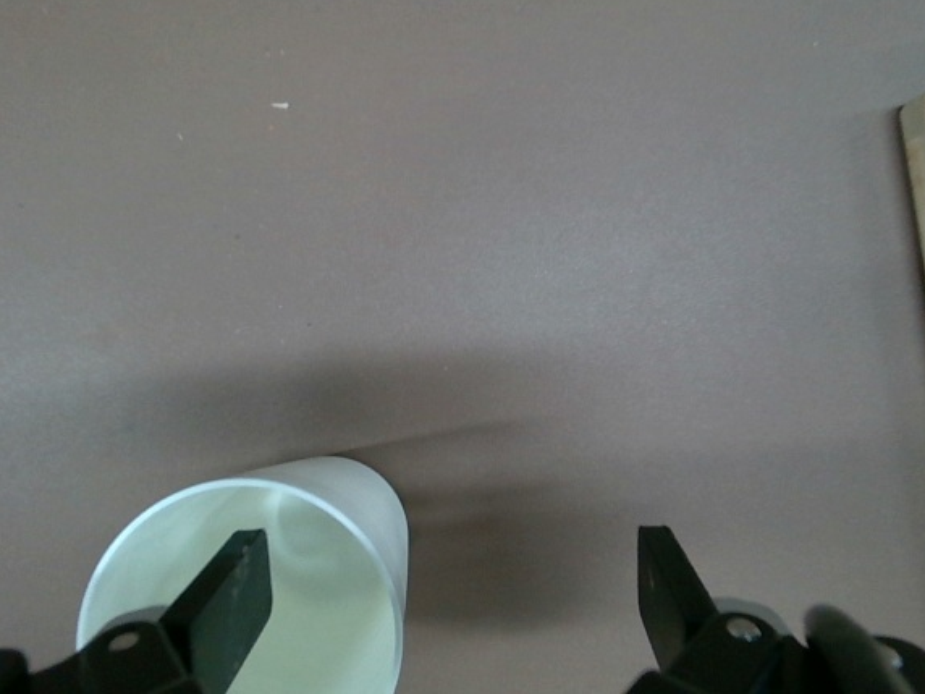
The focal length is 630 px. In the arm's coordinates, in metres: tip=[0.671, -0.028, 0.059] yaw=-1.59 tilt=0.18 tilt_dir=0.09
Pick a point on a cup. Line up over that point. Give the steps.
Cup: pixel (346, 518)
Spot straight below the gripper: (465, 486)
Error right in the picture ≈ -0.023 m
Error up in the picture ≈ 0.010 m (as if seen from straight overhead; perspective puts the point's pixel below the landing spot)
Picture right, in the arm's axes = (cos(yaw), sin(yaw)) = (cos(-1.59), sin(-1.59)) = (-0.019, -1.000)
Picture up, in the arm's axes = (-sin(yaw), cos(yaw)) = (1.000, -0.019)
Move = error right × picture right + error up × picture up = -0.023 × (-0.019, -1.000) + 0.010 × (1.000, -0.019) = (0.010, 0.023) m
Target = tip + move = (0.671, -0.028) + (0.010, 0.023) = (0.681, -0.005) m
Distance to move = √(0.010² + 0.023²) = 0.025 m
Lined up before moving (within 0.02 m)? 0.025 ≥ 0.02, so no
